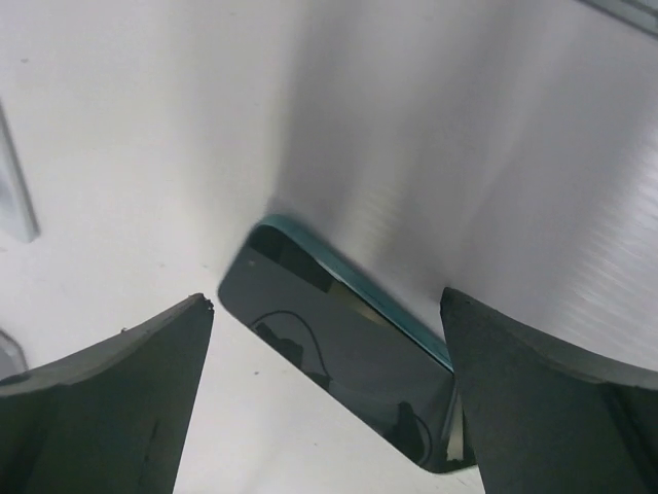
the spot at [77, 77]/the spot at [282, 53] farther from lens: the spot at [77, 77]
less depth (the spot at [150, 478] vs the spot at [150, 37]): the spot at [150, 478]
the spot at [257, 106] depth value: 139 mm
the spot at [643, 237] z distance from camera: 107 mm
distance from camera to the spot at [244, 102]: 141 mm
